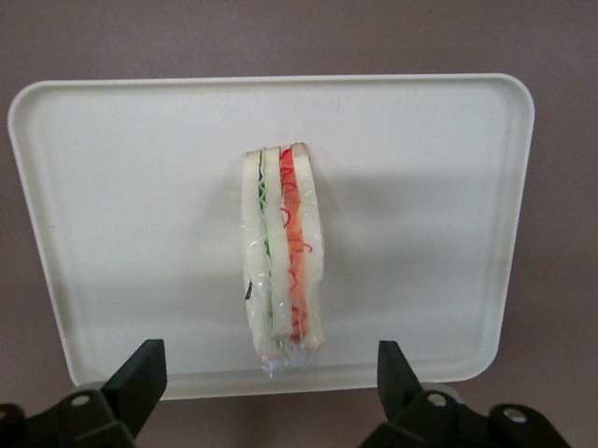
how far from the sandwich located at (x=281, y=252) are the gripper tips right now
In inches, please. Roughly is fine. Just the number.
3
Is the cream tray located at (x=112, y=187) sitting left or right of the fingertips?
left
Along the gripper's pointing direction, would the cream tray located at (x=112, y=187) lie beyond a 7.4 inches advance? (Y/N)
N
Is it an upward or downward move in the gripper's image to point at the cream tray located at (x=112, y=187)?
up
